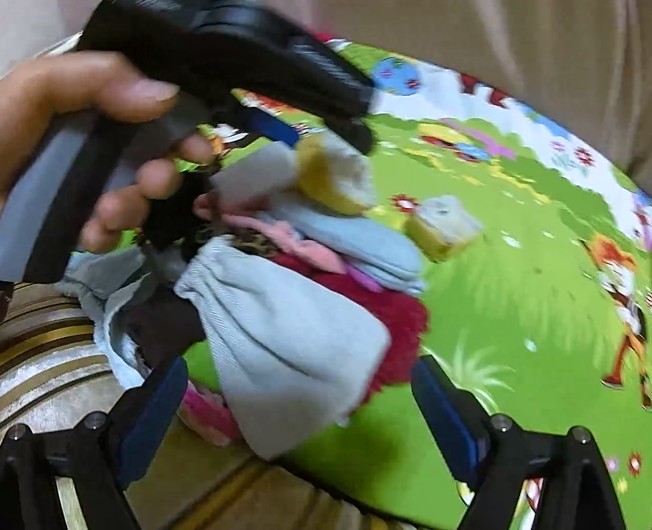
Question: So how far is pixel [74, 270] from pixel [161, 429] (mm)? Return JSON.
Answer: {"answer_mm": 185}

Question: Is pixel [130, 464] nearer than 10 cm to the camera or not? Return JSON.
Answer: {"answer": true}

